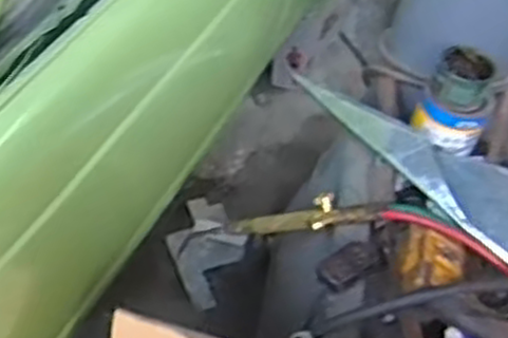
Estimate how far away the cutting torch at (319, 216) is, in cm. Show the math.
Opposite edges: (233, 229), (384, 206)
Actual size ~ 24.0 cm
Size in the image = sqrt((384 - 233)**2 + (229 - 206)**2) = 153 px
Focal length ~ 780 px
Distance = focal length * actual size / size in the image = 780 * 24.0 / 153 = 122.4 cm
